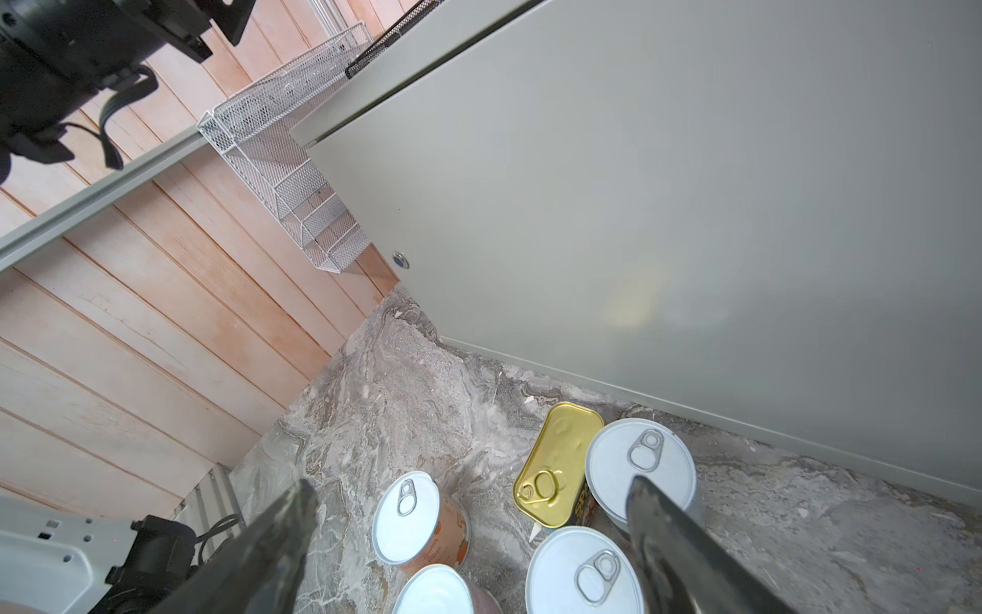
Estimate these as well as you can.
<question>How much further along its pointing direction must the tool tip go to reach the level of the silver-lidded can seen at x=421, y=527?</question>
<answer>Roughly 12.6 cm ahead of the tips.</answer>
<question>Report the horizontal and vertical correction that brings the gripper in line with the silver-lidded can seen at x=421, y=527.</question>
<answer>3.8 cm left and 21.9 cm down, roughly.</answer>
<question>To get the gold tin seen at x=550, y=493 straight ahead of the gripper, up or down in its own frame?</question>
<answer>It's down.</answer>
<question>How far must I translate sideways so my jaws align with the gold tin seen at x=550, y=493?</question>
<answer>7.1 cm right, more or less.</answer>
